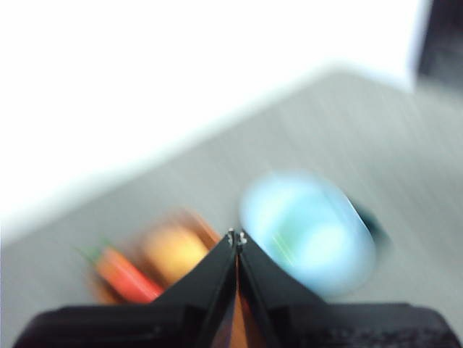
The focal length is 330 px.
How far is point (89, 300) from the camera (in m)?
0.519
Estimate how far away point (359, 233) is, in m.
0.577
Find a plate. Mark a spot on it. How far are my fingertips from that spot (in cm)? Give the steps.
Where the fingertips would meet: pixel (236, 240), depth ≈ 13.3 cm
Plate: pixel (307, 233), depth ≈ 58.6 cm
Forward = object depth − fingertip depth = 58.6 − 13.3 = 45.3 cm
Right of the fingertips ≈ 12.5 cm
Down from the fingertips ≈ 7.8 cm
Total distance = √(forward² + right² + down²) = √(45.3² + 12.5² + 7.8²) = 47.6 cm
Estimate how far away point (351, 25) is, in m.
0.969
